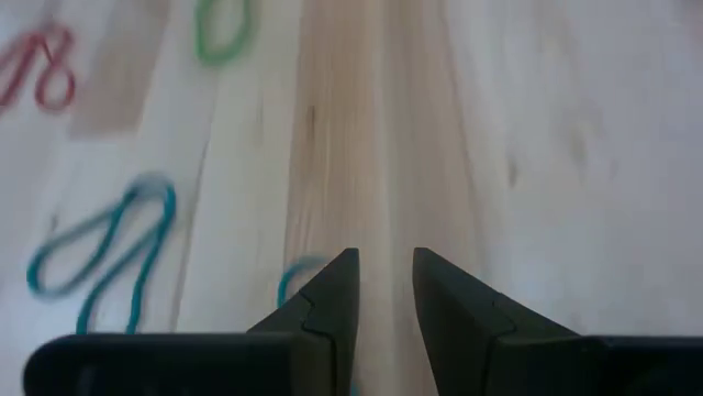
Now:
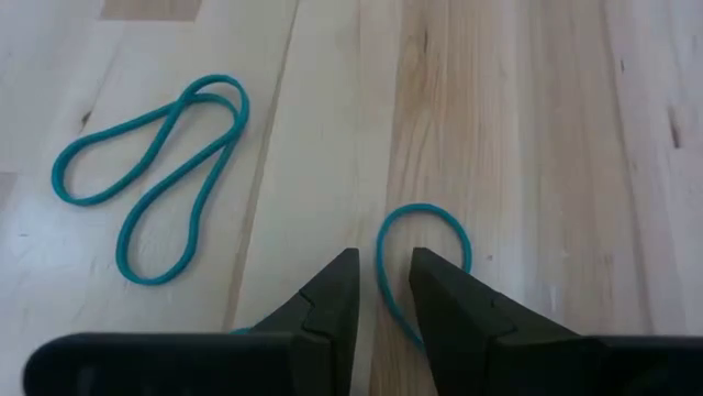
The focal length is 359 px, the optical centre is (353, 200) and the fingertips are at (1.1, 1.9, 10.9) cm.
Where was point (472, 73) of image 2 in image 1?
[350, 141]
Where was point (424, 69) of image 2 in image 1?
[312, 144]
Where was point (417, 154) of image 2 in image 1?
[308, 214]
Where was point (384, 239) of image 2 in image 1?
[287, 287]
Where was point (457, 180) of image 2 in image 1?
[339, 232]
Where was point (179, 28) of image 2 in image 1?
[125, 137]
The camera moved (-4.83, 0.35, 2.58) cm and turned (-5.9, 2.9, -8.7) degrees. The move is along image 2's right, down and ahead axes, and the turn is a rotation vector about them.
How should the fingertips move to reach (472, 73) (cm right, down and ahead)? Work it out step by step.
Match in image 1: (350, 141)
Lens distortion: small
Corrected for the turn = (350, 141) rotated by (5.9, -2.9, 8.7) degrees = (344, 101)
Parallax in x = 344 - 472 = -128 px
Pixels from centre = 344 - 353 = -9 px
Depth = (focal length · move right - pixels from centre · move ahead) / parallax = (359 · (-4.83) - (-9) · 2.58) / (-128) = (-1733.97 - (-23.22)) / (-128) = -1710.75 / (-128) = 13.4 cm
Right of the camera = (x - centre x) · depth / focal length = (472 - 353) · 13.4 / 359 = 4.4 cm
Down from the camera = (y - centre y) · depth / focal length = (73 - 200) · 13.4 / 359 = -4.7 cm
Offset = (right, down, depth) - fingertips = (4.4, -4.7, 13.4) - (1.1, 1.9, 10.9) = (3.3, -6.6, 2.5) cm
Between the fingers? no
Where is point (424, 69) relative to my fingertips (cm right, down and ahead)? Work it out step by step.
Match in image 1: (312, 144)
Lens distortion: small
Corrected for the turn = (312, 144) rotated by (5.9, -2.9, 8.7) degrees = (304, 98)
Parallax in x = 304 - 424 = -120 px
Pixels from centre = 304 - 353 = -49 px
Depth = (focal length · move right - pixels from centre · move ahead) / parallax = (359 · (-4.83) - (-49) · 2.58) / (-120) = (-1733.97 - (-126.42)) / (-120) = -1607.55 / (-120) = 13.4 cm
Right of the camera = (x - centre x) · depth / focal length = (424 - 353) · 13.4 / 359 = 2.7 cm
Down from the camera = (y - centre y) · depth / focal length = (69 - 200) · 13.4 / 359 = -4.9 cm
Offset = (right, down, depth) - fingertips = (2.7, -4.9, 13.4) - (1.1, 1.9, 10.9) = (1.6, -6.8, 2.5) cm
Between the fingers? no
